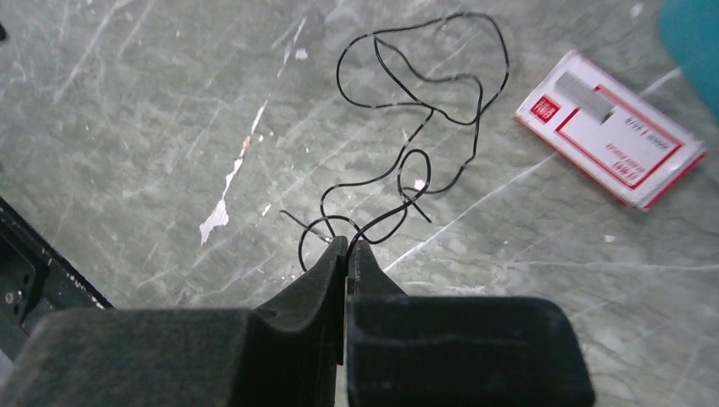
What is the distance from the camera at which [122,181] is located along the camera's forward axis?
29.4cm

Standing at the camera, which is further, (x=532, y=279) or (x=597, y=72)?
(x=532, y=279)

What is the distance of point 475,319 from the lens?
0.033 m

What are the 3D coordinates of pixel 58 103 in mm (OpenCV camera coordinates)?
(-266, -85, 315)

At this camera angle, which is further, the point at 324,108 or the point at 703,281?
the point at 324,108

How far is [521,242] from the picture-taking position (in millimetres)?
193

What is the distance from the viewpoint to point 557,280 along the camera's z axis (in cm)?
18.9

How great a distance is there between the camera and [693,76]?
0.523 ft

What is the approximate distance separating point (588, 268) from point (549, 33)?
120mm

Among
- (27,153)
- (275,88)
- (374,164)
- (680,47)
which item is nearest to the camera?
(680,47)

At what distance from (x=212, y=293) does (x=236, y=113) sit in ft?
0.431

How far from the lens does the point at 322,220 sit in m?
0.233

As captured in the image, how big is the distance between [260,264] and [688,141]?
9.48 inches

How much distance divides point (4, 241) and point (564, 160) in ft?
1.529

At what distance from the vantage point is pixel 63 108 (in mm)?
314

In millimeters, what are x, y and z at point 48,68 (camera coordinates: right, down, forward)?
(-277, -116, 317)

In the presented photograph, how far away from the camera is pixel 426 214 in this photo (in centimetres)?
21.0
